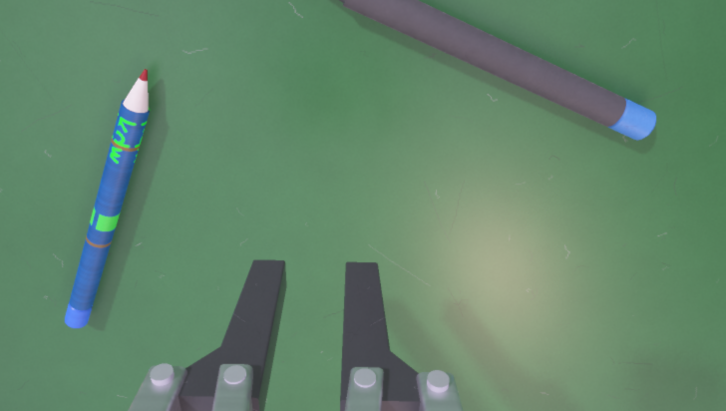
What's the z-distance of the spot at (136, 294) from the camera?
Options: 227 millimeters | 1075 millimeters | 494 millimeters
227 millimeters
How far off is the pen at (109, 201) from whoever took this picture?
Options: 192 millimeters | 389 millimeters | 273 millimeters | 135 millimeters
192 millimeters
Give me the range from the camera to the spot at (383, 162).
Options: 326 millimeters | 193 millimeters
193 millimeters
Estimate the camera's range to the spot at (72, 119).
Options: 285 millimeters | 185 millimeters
185 millimeters
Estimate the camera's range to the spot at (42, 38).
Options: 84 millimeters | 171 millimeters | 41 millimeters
171 millimeters
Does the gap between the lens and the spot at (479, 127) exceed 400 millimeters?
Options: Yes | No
No
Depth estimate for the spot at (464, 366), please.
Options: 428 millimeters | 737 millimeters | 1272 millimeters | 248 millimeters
248 millimeters
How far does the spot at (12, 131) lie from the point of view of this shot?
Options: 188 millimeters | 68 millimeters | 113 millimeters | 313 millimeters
188 millimeters
